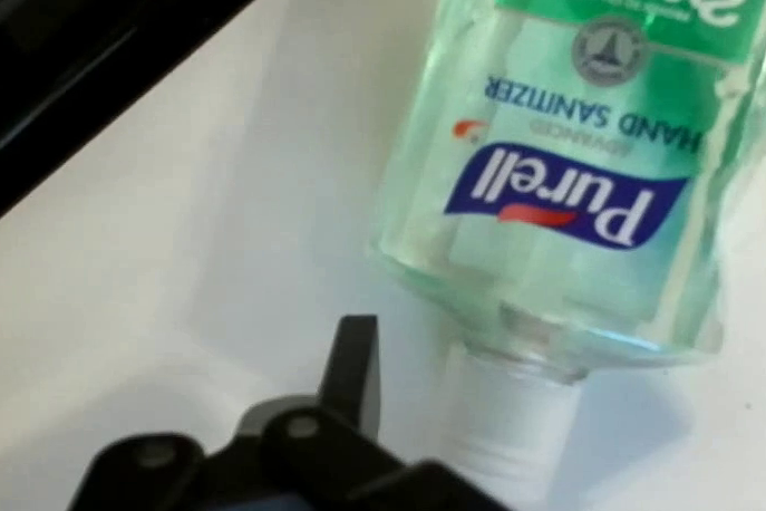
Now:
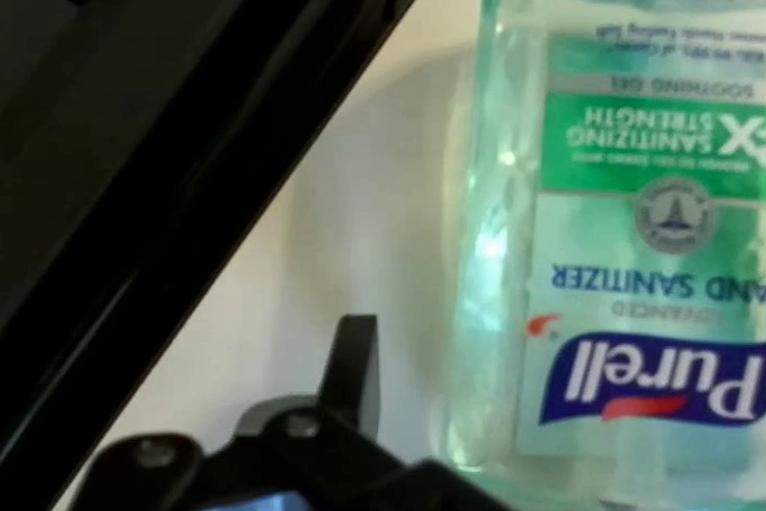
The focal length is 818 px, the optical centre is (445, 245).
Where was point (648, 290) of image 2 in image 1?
[567, 114]
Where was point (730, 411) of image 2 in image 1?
[612, 234]
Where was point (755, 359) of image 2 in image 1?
[646, 194]
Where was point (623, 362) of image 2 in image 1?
[528, 173]
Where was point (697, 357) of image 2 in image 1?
[594, 181]
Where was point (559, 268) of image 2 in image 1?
[493, 80]
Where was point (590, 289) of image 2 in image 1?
[516, 104]
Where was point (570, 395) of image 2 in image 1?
[475, 193]
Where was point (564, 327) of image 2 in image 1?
[485, 133]
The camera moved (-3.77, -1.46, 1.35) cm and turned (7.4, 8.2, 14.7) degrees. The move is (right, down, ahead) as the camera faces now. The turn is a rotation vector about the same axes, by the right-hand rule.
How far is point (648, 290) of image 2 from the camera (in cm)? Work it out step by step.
Same point in image 1: (567, 114)
Lens distortion: small
Without the rotation = (567, 114) rotated by (-7.4, -8.2, -14.7) degrees = (426, 209)
Parallax in x = 426 − 648 = -222 px
Pixels from centre = 426 − 445 = -19 px
Depth = (focal length × move right − pixels from centre × move ahead) ÷ parallax = (818 × (-3.77) − (-19) × 1.35) ÷ (-222) = (-3083.86 − (-25.65)) ÷ (-222) = -3058.21 ÷ (-222) = 13.8 cm
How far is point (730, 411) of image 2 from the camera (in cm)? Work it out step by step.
Same point in image 1: (612, 234)
Lens distortion: small
Without the rotation = (612, 234) rotated by (-7.4, -8.2, -14.7) degrees = (500, 312)
Parallax in x = 500 − 730 = -230 px
Pixels from centre = 500 − 445 = 55 px
Depth = (focal length × move right − pixels from centre × move ahead) ÷ parallax = (818 × (-3.77) − 55 × 1.35) ÷ (-230) = (-3083.86 − 74.25) ÷ (-230) = -3158.11 ÷ (-230) = 13.7 cm
